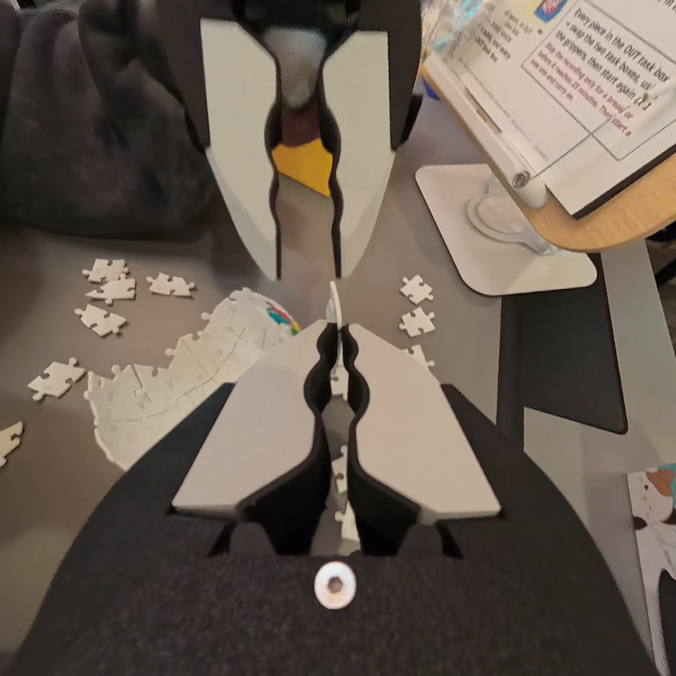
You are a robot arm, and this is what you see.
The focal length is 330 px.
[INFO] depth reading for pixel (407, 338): 32.6 centimetres
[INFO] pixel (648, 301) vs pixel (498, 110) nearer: pixel (498, 110)
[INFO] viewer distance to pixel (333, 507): 24.1 centimetres
